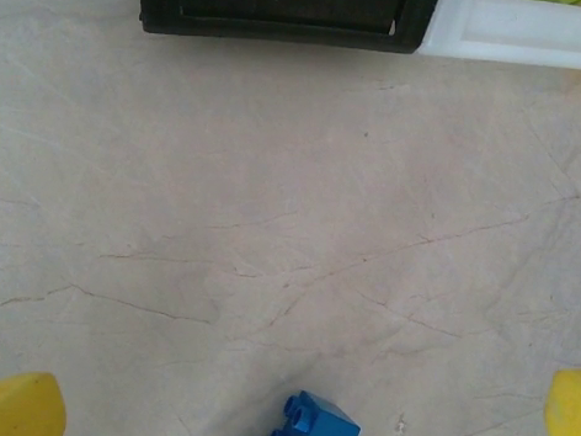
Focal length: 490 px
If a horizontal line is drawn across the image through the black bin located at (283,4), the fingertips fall below it.
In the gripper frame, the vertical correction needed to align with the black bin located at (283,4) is 6.3 centimeters up.
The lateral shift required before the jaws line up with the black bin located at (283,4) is 0.7 centimeters left.
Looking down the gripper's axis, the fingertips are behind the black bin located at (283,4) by 14.6 centimeters.
